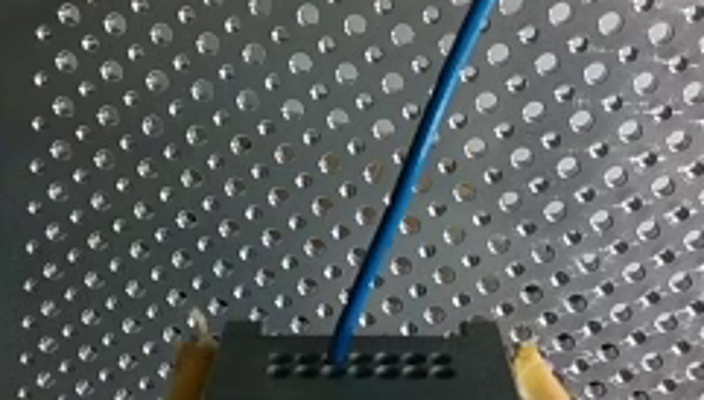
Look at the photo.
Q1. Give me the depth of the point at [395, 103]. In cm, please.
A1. 37.4 cm.

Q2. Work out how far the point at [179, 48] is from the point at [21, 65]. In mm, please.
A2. 71 mm.

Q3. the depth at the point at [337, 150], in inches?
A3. 15.1 in.

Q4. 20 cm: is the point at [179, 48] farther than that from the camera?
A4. Yes.

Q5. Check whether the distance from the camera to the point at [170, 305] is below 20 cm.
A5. No.

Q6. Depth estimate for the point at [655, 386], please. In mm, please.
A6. 402 mm.

